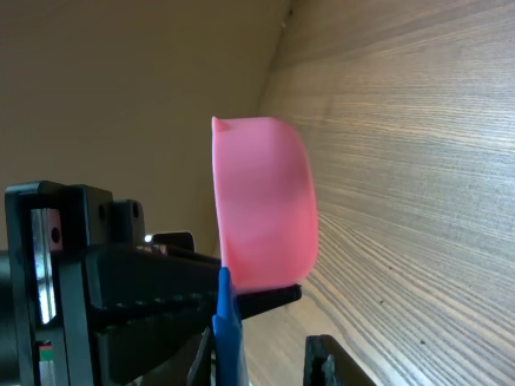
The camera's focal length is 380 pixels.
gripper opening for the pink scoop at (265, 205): 34mm
